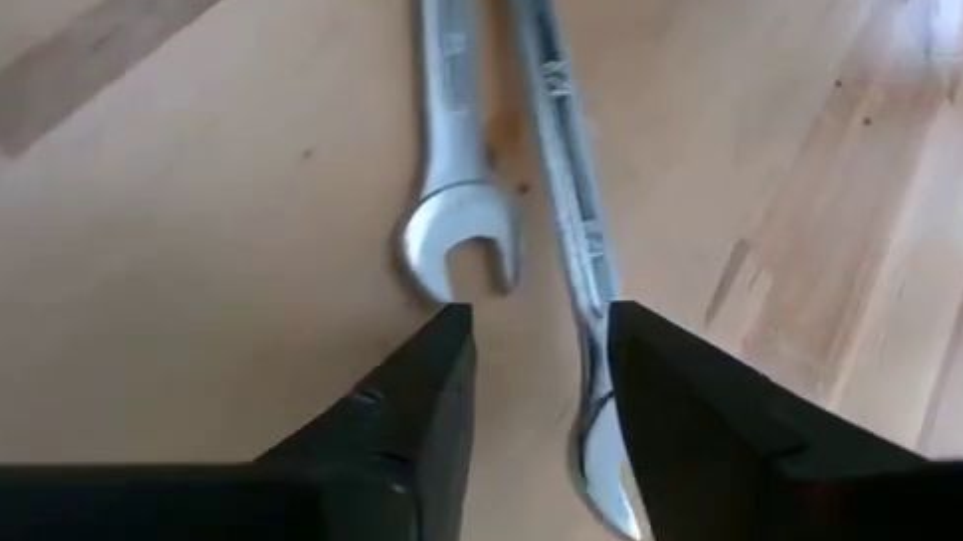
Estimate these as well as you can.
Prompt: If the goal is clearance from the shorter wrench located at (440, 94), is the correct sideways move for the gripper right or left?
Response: Right

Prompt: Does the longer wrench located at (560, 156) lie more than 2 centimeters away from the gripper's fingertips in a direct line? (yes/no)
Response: Yes

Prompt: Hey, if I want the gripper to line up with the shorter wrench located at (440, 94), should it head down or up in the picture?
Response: Up

